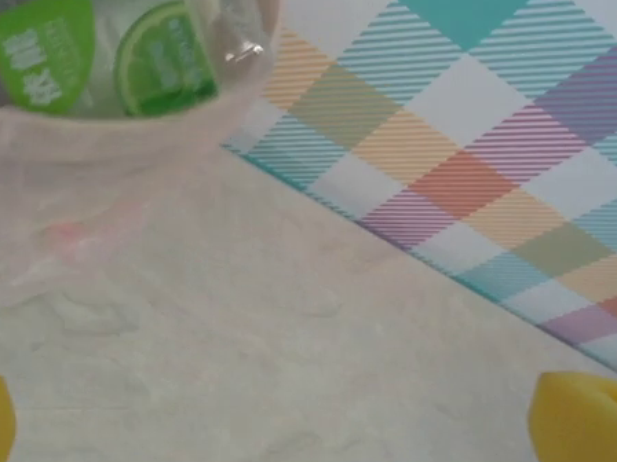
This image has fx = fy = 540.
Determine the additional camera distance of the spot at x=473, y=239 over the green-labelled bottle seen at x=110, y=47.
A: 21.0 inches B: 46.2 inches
A
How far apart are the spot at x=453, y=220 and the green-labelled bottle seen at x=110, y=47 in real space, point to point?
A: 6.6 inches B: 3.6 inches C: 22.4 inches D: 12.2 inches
C
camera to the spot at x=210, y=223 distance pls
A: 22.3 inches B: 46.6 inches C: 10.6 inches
A
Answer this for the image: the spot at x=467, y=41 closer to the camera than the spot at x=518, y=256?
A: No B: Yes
B
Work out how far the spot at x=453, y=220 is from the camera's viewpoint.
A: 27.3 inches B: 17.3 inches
A
